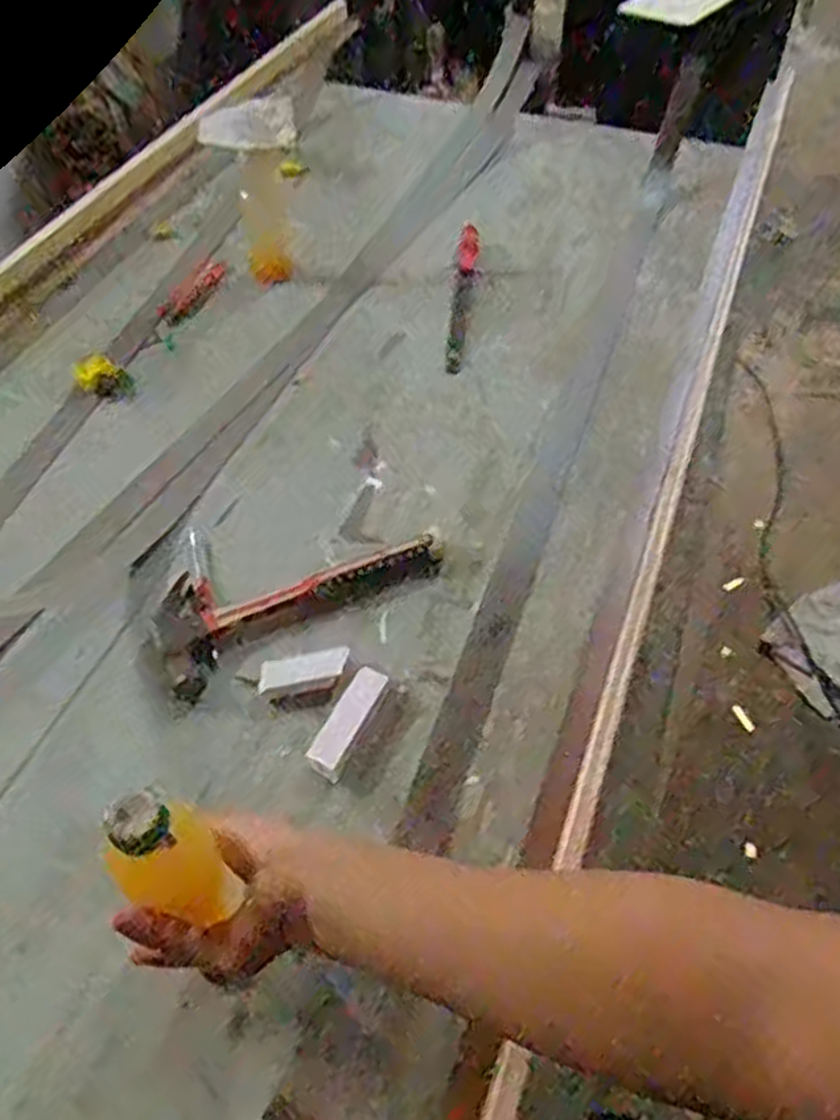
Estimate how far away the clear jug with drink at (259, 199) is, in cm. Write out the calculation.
Edges: (229, 106), (287, 280)
Real size parallel to the image plane: about 23.2 cm
Size in the image = sqrt((287 - 229)^2 + (280 - 106)^2) = 183 px
Focal length: about 890 px
Depth = focal length * real size / size in the image = 890 * 23.2 / 183 = 112.8 cm
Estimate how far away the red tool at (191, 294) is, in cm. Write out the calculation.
Edges: (220, 262), (164, 324)
Real size parallel to the image plane: about 10.8 cm
Size in the image = sqrt((220 - 164)^2 + (324 - 262)^2) = 84 px
Depth = focal length * real size / size in the image = 890 * 10.8 / 84 = 114.4 cm
